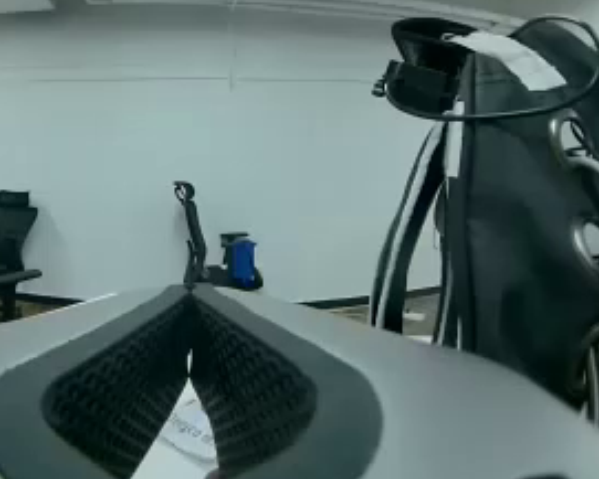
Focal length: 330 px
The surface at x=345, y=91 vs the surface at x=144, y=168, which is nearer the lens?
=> The surface at x=144, y=168
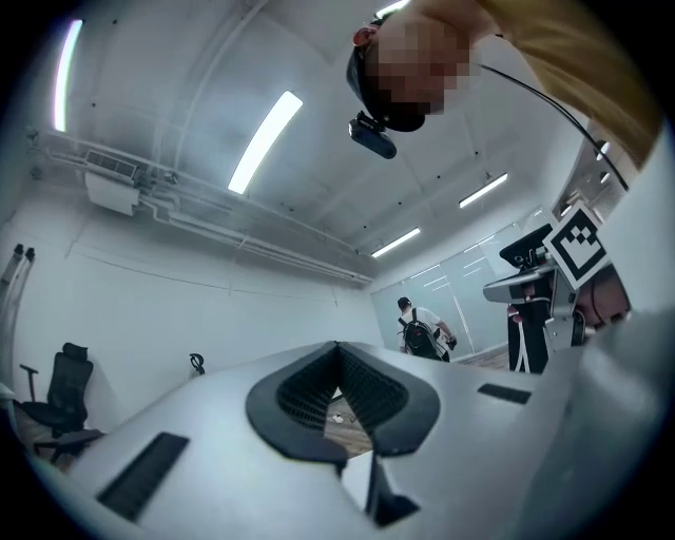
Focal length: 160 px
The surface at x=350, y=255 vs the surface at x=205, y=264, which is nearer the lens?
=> The surface at x=205, y=264
